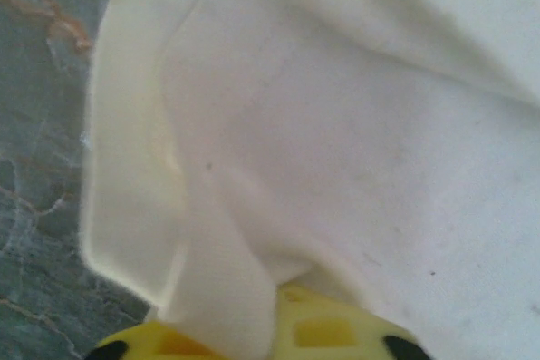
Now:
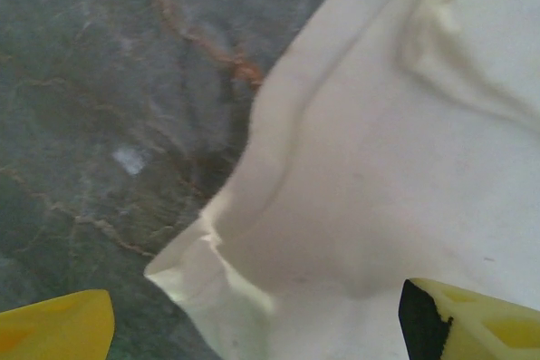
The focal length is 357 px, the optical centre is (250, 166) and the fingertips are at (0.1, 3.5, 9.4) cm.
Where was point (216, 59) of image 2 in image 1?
[16, 10]
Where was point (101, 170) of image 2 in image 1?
out of view
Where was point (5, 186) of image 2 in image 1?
out of view
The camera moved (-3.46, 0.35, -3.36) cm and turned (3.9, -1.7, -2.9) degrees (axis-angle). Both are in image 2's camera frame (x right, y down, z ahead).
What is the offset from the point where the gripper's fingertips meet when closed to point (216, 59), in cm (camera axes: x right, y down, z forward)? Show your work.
Match in image 1: (16, 10)
Lens distortion: small
Corrected for the turn = (16, 10) rotated by (-3.9, 1.7, 2.9) degrees = (44, 30)
Disparity in x = 44 - 216 = -172 px
Pixels from centre = 44 - 250 = -206 px
Depth = (focal length * move right - pixels from centre * move ahead) / disparity = (357 * (-3.46) - (-206) * (-3.36)) / (-172) = (-1235.22 - 692.16) / (-172) = -1927.38 / (-172) = 11.2 cm
Right of the camera = (x - centre x) * depth / focal length = (216 - 250) * 11.2 / 357 = -1.1 cm
Down from the camera = (y - centre y) * depth / focal length = (59 - 166) * 11.2 / 357 = -3.4 cm
Offset = (right, down, depth) - fingertips = (-1.1, -3.4, 11.2) - (0.1, 3.5, 9.4) = (-1.2, -6.9, 1.8) cm
Between the fingers? no
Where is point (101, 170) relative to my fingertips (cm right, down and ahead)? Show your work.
Match in image 1: out of view, so can't triangulate
Depth ~ 12.0 cm
Right of the camera = (x - centre x) * depth / focal length = (101 - 250) * 12.0 / 357 = -5.0 cm
Down from the camera = (y - centre y) * depth / focal length = (170 - 166) * 12.0 / 357 = 0.1 cm
Offset = (right, down, depth) - fingertips = (-5.0, 0.1, 12.0) - (0.1, 3.5, 9.4) = (-5.1, -3.4, 2.6) cm
Between the fingers? no
